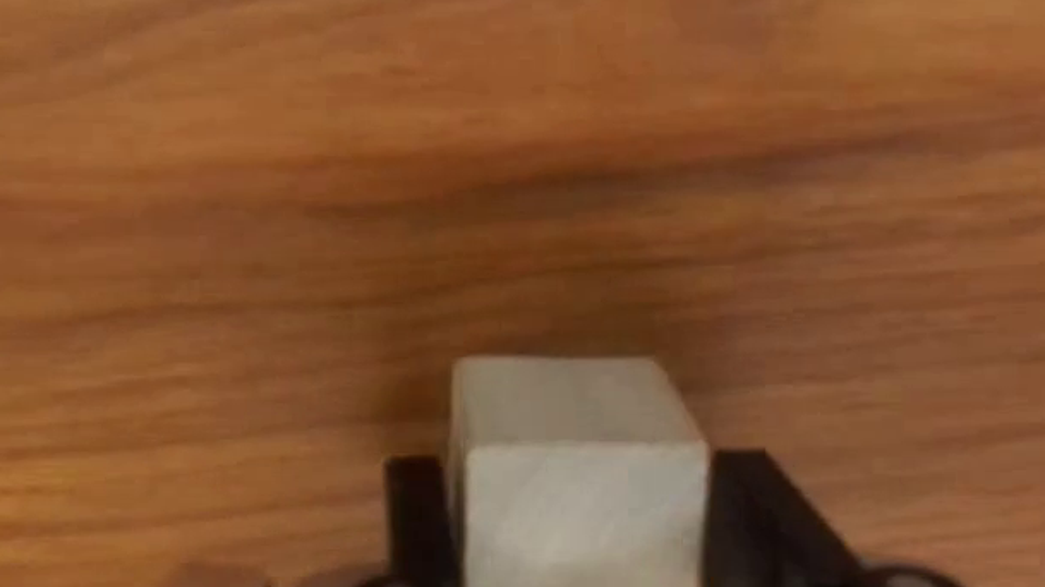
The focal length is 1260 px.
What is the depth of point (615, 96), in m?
0.16
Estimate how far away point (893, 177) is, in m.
0.16
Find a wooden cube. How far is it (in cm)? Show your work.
Position in the image: (585, 546)
Opposite edges: (449, 502), (705, 506)
Span in pixels = √((705 - 449)² + (506 - 502)²) = 256 px
Physical span ≈ 3.0 cm
Depth = focal length × physical span / span in pixels = 1260 × 3.0 / 256 = 14.8 cm
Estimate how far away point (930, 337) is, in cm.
17.2
